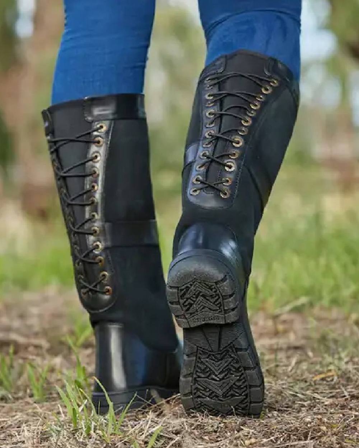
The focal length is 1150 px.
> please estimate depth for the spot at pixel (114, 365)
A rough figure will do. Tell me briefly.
Depth: 1.5 m.
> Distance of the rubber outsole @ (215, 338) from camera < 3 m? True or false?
True
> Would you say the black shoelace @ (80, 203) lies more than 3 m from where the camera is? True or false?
False
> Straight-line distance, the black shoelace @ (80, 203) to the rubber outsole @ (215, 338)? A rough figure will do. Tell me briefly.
~0.3 m
